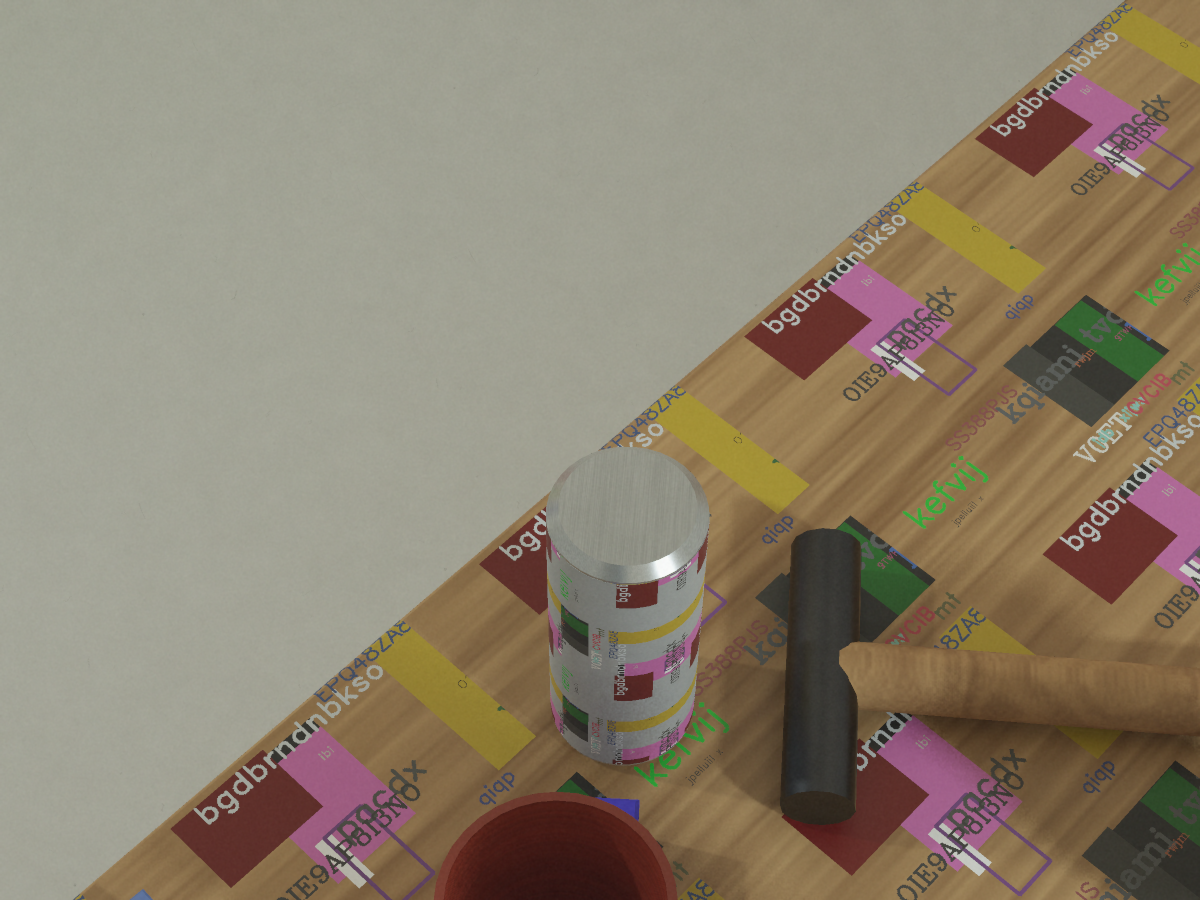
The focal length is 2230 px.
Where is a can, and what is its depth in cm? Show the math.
Position in the image: (625, 602)
Edges: (548, 606), (701, 606)
Size in the image = 701 - 548 = 153 px
True size: about 5.1 cm
Depth = focal length * true size / size in the image = 2230 * 5.1 / 153 = 74.3 cm
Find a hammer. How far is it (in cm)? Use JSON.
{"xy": [930, 684], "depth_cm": 80.6}
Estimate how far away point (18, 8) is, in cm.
225.5
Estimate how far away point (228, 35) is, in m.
2.235
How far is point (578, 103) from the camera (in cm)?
218.4
